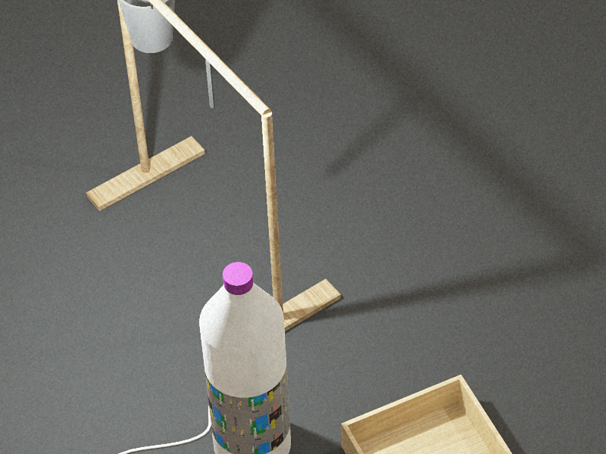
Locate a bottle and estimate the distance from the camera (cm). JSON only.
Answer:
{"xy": [245, 367], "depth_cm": 193.9}

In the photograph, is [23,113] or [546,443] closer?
[546,443]

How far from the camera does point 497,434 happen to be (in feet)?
6.795

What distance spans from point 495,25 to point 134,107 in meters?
0.550

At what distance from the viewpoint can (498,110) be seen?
2.447m

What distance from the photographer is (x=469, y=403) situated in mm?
2117

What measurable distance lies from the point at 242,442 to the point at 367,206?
425 millimetres

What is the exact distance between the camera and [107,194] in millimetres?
2357

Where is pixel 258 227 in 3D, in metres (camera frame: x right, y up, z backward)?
(-0.055, 0.000, -2.331)

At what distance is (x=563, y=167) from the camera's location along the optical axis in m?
2.381

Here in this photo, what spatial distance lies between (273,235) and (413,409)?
25.5 centimetres

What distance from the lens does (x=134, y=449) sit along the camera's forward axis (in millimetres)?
2123

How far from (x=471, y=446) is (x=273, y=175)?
387 mm

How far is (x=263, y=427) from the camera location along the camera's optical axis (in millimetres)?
2030

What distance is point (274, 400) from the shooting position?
2.007 metres

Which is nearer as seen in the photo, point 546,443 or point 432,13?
point 546,443

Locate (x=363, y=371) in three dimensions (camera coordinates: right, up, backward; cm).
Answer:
(7.0, -16.9, -218.7)

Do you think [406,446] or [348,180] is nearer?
[406,446]
